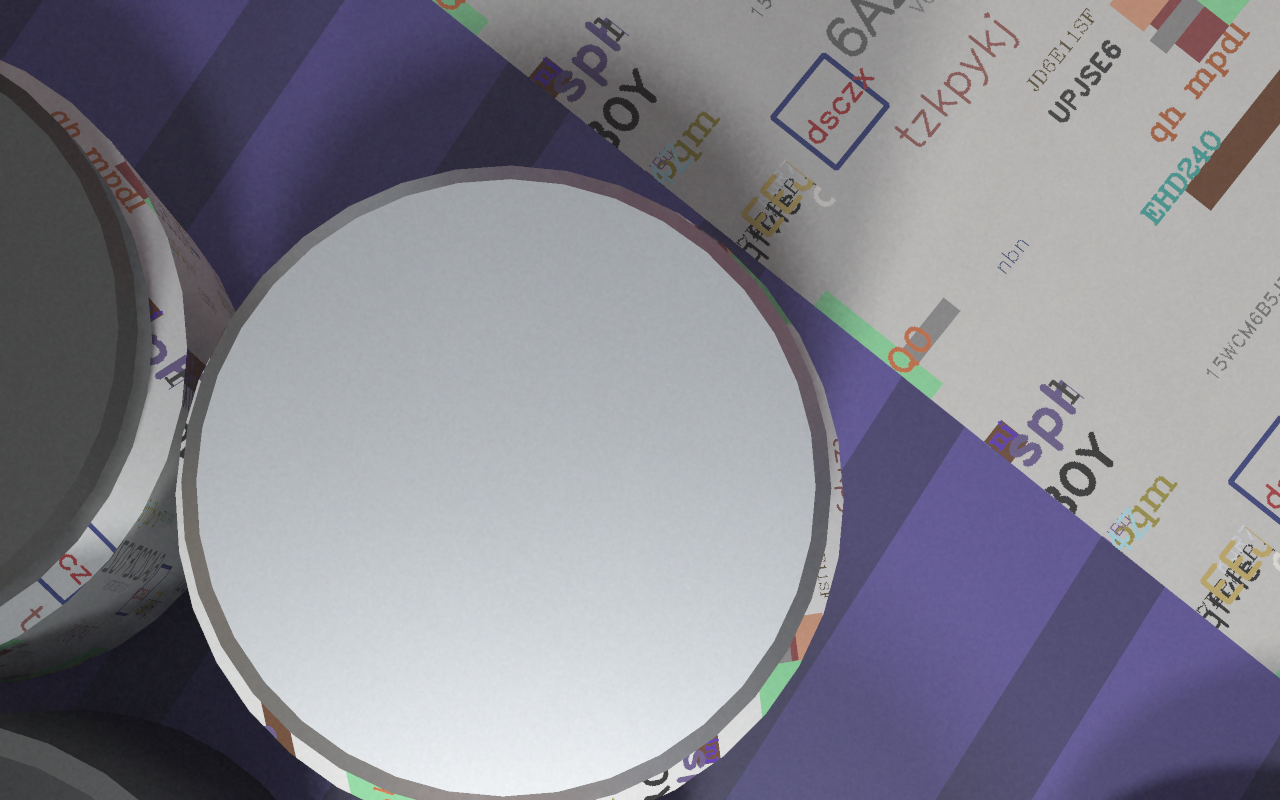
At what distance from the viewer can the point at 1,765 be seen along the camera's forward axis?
1.341 feet

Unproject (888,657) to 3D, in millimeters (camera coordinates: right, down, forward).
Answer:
(39, 40, 418)

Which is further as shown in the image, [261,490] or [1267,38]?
[1267,38]

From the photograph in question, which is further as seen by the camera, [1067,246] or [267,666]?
[1067,246]

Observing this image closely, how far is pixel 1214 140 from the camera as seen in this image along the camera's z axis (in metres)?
0.43

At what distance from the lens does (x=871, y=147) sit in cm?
42.7

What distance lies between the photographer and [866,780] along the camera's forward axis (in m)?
0.42

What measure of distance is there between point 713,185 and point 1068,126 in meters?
0.06

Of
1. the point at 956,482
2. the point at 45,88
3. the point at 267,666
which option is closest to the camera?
the point at 267,666

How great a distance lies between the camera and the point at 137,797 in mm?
309

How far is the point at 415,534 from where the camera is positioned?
30.7 cm

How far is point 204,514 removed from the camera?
1.005 ft

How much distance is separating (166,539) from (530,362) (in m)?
0.08

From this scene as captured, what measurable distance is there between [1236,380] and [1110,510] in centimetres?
2.9

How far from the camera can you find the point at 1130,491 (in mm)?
422

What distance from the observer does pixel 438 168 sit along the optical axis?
425 mm

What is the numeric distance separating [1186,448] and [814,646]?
6.7 centimetres

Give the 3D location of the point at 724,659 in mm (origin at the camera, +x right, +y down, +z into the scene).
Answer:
(10, 30, 306)

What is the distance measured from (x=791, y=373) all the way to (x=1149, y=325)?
13.1 centimetres

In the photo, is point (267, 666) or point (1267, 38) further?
point (1267, 38)

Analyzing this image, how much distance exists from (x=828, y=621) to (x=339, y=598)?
5.12 inches

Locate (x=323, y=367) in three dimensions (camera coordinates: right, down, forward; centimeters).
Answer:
(-3.6, -0.4, 30.8)

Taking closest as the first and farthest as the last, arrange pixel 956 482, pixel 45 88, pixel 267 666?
pixel 267 666 < pixel 45 88 < pixel 956 482
